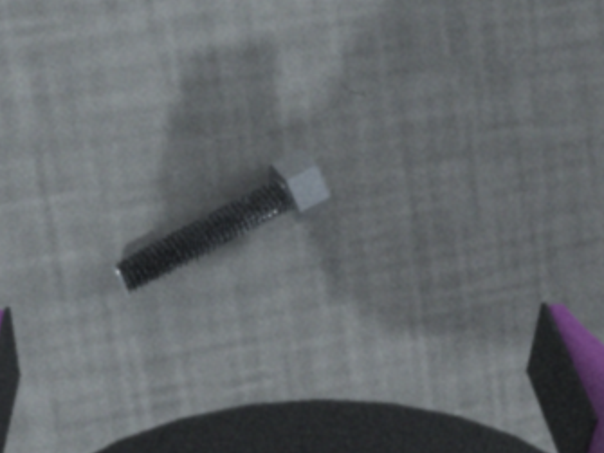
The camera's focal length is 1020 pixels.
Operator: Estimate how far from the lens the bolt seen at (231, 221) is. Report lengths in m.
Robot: About 0.209 metres.
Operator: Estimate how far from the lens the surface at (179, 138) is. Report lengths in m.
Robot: About 0.213 metres.
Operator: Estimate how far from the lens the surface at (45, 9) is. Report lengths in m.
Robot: About 0.201 metres.
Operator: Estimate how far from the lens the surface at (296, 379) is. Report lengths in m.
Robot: About 0.227 metres.
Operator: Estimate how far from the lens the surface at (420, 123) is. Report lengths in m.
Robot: About 0.230 metres.
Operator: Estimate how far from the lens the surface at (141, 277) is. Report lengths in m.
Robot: About 0.204 metres.
